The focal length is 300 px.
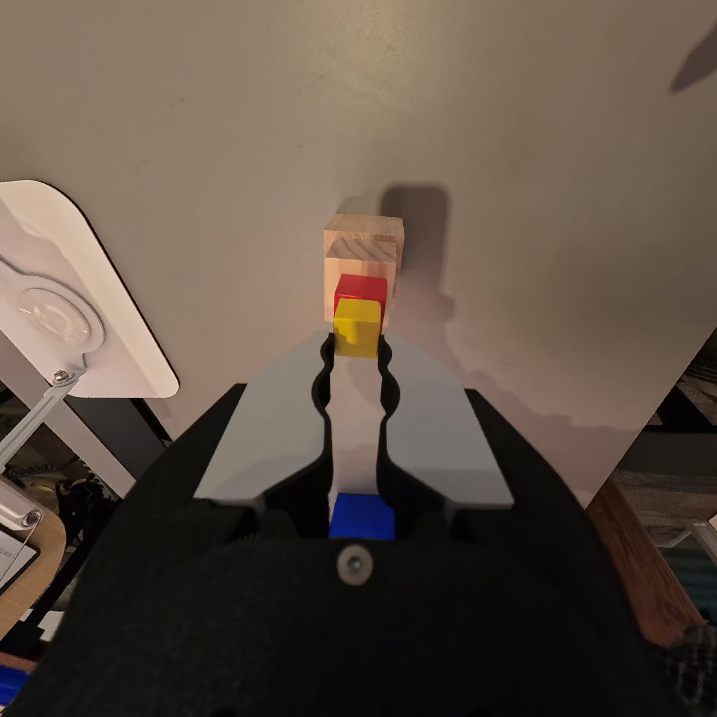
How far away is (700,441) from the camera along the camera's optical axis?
0.398 meters

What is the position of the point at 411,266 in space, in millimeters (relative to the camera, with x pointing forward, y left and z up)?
(247, -43, 75)

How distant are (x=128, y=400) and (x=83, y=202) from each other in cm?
23.5

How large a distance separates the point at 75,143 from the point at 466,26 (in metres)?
0.267

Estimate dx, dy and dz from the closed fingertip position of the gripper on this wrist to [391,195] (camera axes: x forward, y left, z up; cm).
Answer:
(7.3, -2.4, 10.7)

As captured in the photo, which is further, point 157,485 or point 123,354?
point 123,354

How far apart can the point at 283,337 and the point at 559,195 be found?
0.249 meters

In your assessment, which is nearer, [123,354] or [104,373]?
[123,354]

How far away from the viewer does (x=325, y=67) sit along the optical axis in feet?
0.588

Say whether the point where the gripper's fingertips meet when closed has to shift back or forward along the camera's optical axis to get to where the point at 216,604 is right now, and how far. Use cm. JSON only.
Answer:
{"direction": "back", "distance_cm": 9.9}

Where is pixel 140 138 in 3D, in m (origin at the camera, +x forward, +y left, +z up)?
(0.209, 0.151, 0.152)

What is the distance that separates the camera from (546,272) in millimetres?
240

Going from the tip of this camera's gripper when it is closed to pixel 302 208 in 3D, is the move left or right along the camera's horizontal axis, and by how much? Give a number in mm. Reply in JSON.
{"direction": "left", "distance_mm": 41}

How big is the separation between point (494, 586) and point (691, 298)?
32.5cm

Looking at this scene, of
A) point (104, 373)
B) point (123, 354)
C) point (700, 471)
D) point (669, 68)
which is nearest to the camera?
point (669, 68)

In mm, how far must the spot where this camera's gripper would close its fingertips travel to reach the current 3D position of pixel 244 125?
172

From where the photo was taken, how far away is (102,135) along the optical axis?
209mm

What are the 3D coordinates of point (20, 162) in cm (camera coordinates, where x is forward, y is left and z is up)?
(22.3, 25.1, 14.6)

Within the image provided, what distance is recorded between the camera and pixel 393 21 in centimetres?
16.6

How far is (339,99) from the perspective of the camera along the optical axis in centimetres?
18.7

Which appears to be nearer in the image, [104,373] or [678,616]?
[104,373]

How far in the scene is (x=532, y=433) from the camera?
0.350m

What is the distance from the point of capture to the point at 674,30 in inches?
6.26

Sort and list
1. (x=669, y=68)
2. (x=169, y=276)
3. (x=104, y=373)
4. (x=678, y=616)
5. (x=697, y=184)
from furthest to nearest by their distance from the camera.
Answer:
(x=678, y=616)
(x=104, y=373)
(x=169, y=276)
(x=697, y=184)
(x=669, y=68)

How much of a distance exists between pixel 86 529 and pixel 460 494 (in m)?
2.815

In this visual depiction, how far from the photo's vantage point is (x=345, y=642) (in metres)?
0.041

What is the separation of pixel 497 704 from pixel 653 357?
1.156ft
